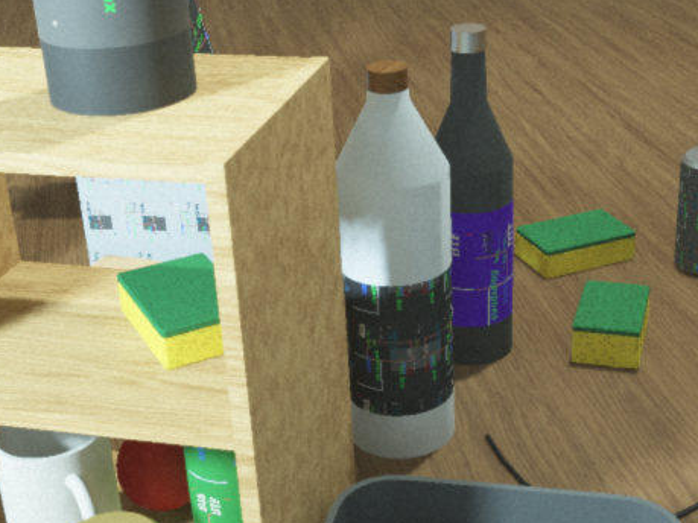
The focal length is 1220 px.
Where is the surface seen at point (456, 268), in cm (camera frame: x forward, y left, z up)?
(106.0, -9.4, -0.6)

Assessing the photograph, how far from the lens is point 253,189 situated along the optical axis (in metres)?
0.672

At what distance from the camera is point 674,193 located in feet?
4.686

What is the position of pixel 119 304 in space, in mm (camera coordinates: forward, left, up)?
(857, 160, -30)

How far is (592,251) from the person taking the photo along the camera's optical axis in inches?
49.22

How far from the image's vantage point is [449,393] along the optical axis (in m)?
0.977

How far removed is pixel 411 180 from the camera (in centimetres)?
87.7

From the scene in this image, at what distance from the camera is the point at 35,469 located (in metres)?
0.797

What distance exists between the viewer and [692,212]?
120.5 centimetres

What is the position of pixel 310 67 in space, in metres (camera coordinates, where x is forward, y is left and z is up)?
(0.774, 0.024, 0.123)

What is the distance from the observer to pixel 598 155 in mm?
1552

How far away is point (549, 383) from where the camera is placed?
1064 mm
